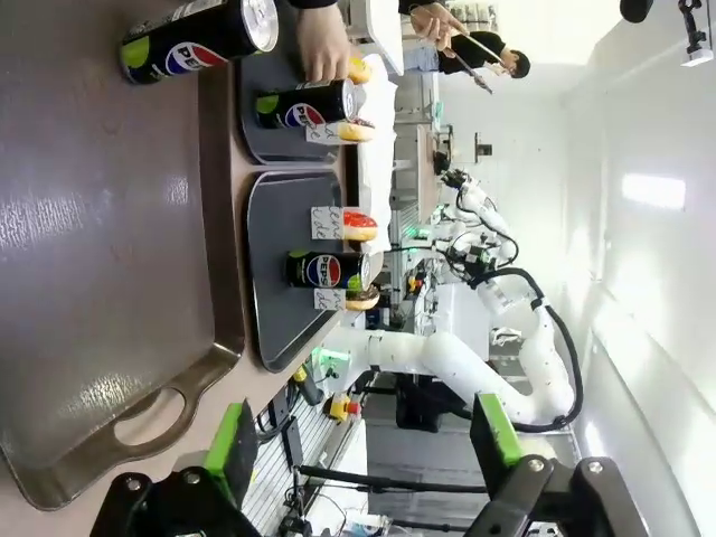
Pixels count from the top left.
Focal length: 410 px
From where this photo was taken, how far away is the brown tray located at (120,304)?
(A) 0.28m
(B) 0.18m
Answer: (A) 0.28m
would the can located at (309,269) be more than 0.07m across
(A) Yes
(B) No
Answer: (B) No
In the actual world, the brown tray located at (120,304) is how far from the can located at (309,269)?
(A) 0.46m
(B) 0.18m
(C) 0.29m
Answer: (C) 0.29m
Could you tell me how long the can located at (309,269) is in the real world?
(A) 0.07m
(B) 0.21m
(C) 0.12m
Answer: (C) 0.12m
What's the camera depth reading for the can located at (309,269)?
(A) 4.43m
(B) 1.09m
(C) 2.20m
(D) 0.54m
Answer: (D) 0.54m
